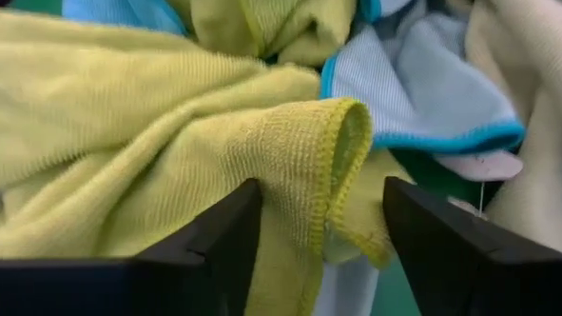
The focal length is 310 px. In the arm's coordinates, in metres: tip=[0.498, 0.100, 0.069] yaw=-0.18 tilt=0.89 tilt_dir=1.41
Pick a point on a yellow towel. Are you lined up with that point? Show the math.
Yellow towel: pixel (261, 15)
Going straight down, the gripper lands at: (322, 198)
Gap right in the picture ≈ -0.028 m
Gap up in the picture ≈ 0.111 m
Picture right, in the arm's axes = (cos(yaw), sin(yaw)) = (cos(-0.18), sin(-0.18)) = (0.984, -0.179)
Picture up, in the arm's axes = (-sin(yaw), cos(yaw)) = (0.179, 0.984)
Move = gap right * picture right + gap up * picture up = -0.028 * (0.984, -0.179) + 0.111 * (0.179, 0.984) = (-0.008, 0.114) m
New position = tip + move = (0.498, 0.100) + (-0.008, 0.114) = (0.490, 0.214) m
Distance to move = sqrt((-0.008)^2 + 0.114^2) = 0.114 m
Lined up (within 0.02 m)? 0.114 >= 0.02, so no
